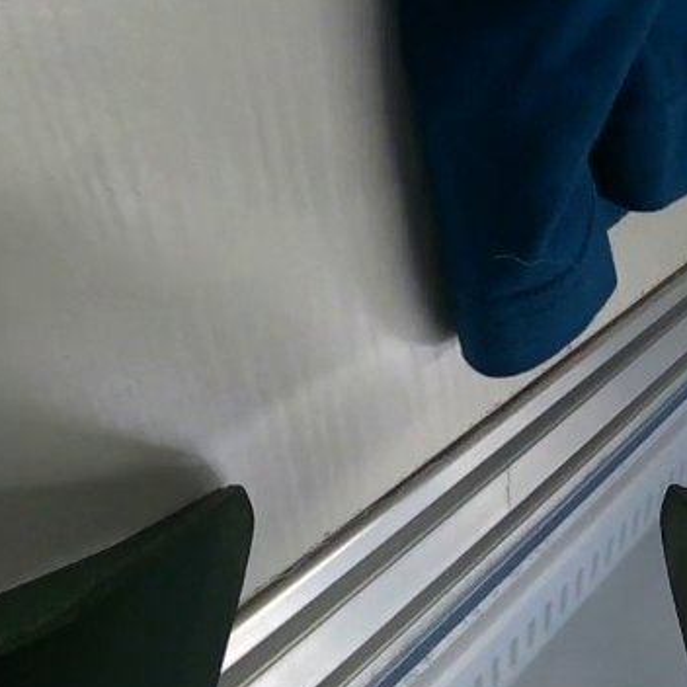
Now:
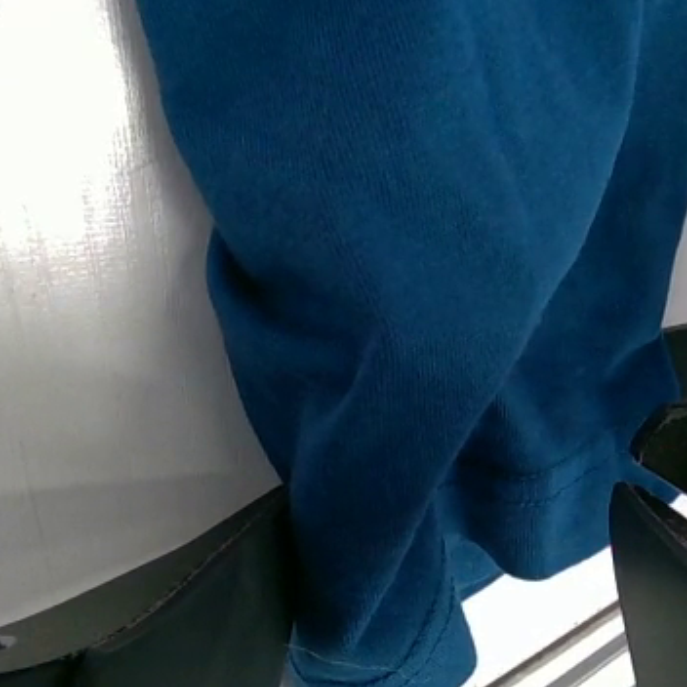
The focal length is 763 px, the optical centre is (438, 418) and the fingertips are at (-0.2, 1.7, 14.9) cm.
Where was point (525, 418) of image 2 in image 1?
[651, 51]
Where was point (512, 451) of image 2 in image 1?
[647, 77]
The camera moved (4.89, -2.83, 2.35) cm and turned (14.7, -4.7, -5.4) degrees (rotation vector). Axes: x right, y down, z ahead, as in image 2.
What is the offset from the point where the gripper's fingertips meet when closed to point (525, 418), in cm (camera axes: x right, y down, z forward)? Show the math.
Match in image 1: (651, 51)
Lens distortion: small
Without the rotation = (651, 51) rotated by (-14.7, 4.7, 5.4) degrees = (723, 286)
Disparity in x = 723 - 525 = 198 px
Pixels from centre = 723 - 438 = 285 px
Depth = (focal length * move right - pixels from centre * move ahead) / disparity = (763 * 4.89 - 285 * 2.35) / 198 = (3731.07 - 669.75) / 198 = 3061.32 / 198 = 15.5 cm
Right of the camera = (x - centre x) * depth / focal length = (525 - 438) * 15.5 / 763 = 1.8 cm
Down from the camera = (y - centre y) * depth / focal length = (418 - 418) * 15.5 / 763 = 0.0 cm
Offset = (right, down, depth) - fingertips = (1.8, 0.0, 15.5) - (-0.2, 1.7, 14.9) = (2.0, -1.7, 0.6) cm
Between the fingers? no
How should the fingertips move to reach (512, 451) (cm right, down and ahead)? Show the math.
Match in image 1: (647, 77)
Lens distortion: small
Without the rotation = (647, 77) rotated by (-14.7, 4.7, 5.4) degrees = (719, 308)
Disparity in x = 719 - 512 = 207 px
Pixels from centre = 719 - 438 = 281 px
Depth = (focal length * move right - pixels from centre * move ahead) / disparity = (763 * 4.89 - 281 * 2.35) / 207 = (3731.07 - 660.35) / 207 = 3070.72 / 207 = 14.8 cm
Right of the camera = (x - centre x) * depth / focal length = (512 - 438) * 14.8 / 763 = 1.4 cm
Down from the camera = (y - centre y) * depth / focal length = (451 - 418) * 14.8 / 763 = 0.6 cm
Offset = (right, down, depth) - fingertips = (1.4, 0.6, 14.8) - (-0.2, 1.7, 14.9) = (1.6, -1.1, -0.1) cm
Between the fingers? maybe
